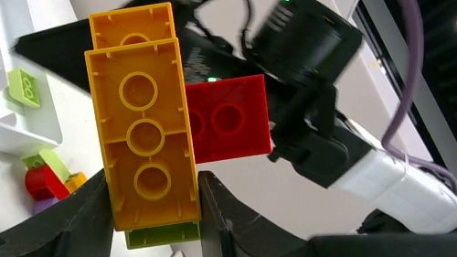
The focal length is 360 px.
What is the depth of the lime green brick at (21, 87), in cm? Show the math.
True size ≈ 3.7 cm
Opposite edges: (8, 88), (36, 87)
Apparent size = √((36 - 8)² + (88 - 87)²) = 28 px
Distance = focal length × true size / apparent size = 360 × 3.7 / 28 = 47.6 cm
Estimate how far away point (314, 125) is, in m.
0.29
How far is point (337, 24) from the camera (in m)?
0.25
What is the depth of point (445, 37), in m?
2.68
